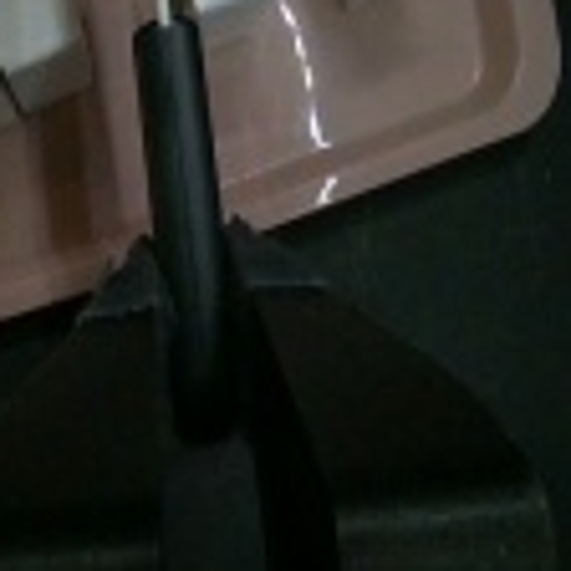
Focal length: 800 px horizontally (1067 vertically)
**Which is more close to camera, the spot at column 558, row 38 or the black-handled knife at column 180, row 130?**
The black-handled knife at column 180, row 130.

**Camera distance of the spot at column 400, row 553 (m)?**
0.078 m.

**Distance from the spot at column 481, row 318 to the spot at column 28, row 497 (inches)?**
7.5 in.

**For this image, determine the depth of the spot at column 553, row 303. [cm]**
25.1 cm.

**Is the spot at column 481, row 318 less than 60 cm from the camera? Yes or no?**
Yes.

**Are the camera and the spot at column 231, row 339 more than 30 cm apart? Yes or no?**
No.

